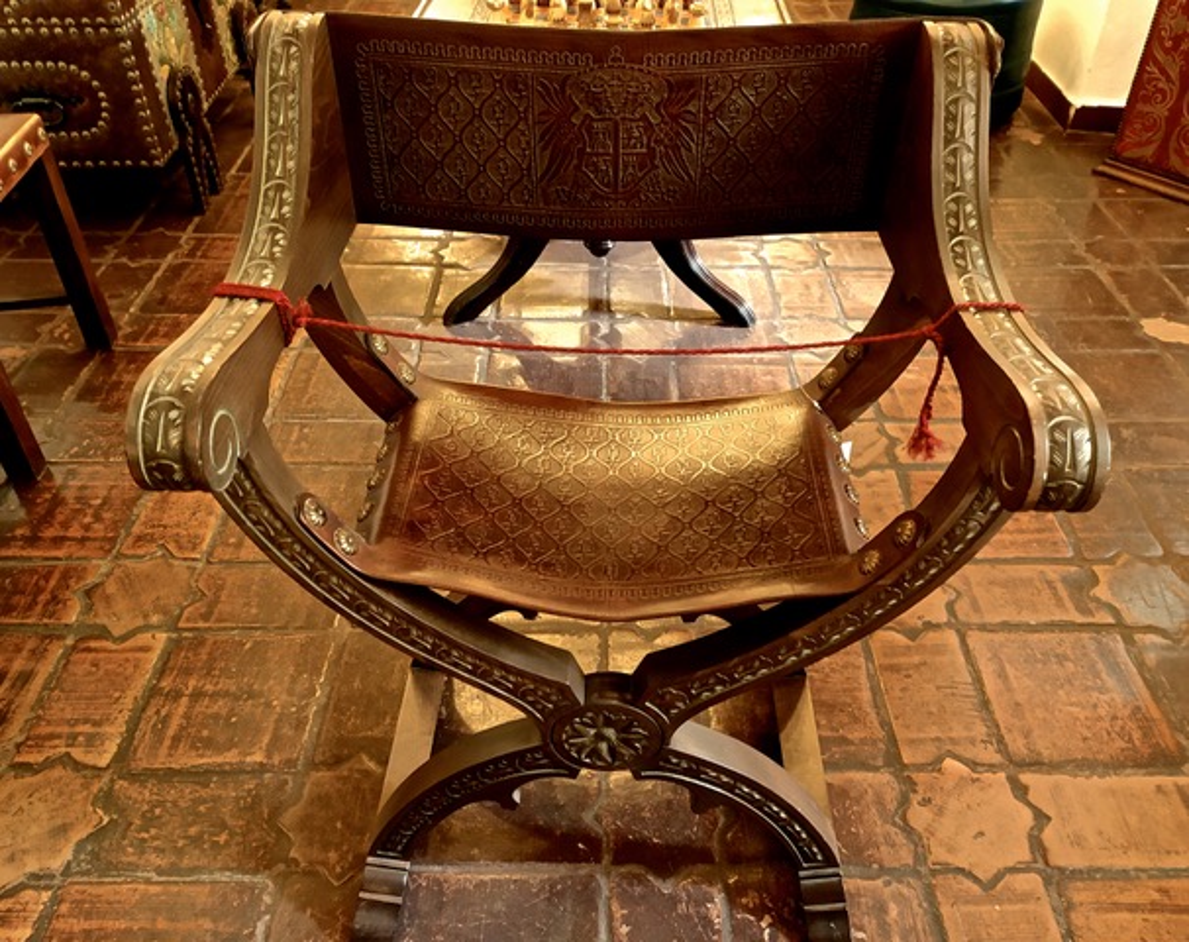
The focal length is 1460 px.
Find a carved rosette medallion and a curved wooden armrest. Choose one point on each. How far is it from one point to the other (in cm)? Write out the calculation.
Carved rosette medallion: pixel (607, 736), depth: about 121.4 cm
Curved wooden armrest: pixel (964, 269), depth: about 112.2 cm
Offset across the image: about 46.6 cm
Depth offset = 121.4 - 112.2 = 9.2 cm
Total distance = sqrt(offset across the image^2 + depth offset^2) = sqrt(46.6^2 + 9.2^2) = 47.5 cm
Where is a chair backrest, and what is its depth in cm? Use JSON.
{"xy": [620, 126], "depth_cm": 123.2}
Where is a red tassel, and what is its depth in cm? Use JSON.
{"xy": [923, 428], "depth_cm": 119.0}
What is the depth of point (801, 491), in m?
1.265
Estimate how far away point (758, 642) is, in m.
1.153
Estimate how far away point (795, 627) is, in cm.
114.4
